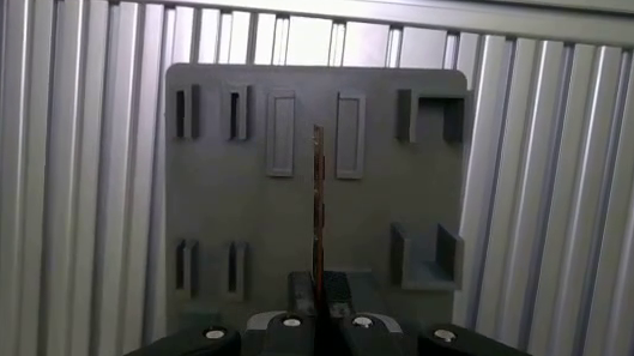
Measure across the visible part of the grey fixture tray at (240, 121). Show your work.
Actual size ≈ 20.3 cm
Edge pixels: (167, 197), (459, 197)
Apparent size = 459 - 167 = 292 px
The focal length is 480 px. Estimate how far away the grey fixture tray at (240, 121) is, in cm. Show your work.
Depth = focal length * actual size / apparent size = 480 * 20.3 / 292 = 33.4 cm
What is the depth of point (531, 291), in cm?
33.8
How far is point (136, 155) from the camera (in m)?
0.338
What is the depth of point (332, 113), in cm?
32.1
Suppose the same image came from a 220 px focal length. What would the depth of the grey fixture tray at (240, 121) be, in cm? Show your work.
Depth = focal length * actual size / apparent size = 220 * 20.3 / 292 = 15.3 cm
